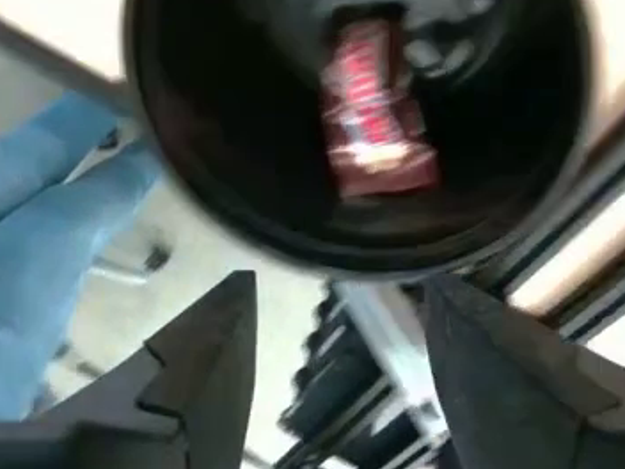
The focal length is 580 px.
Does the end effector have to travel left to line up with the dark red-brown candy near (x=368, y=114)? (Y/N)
N.
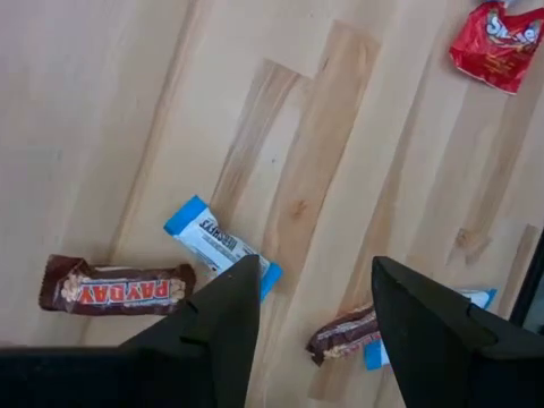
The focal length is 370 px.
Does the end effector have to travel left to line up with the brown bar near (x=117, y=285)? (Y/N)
Y.
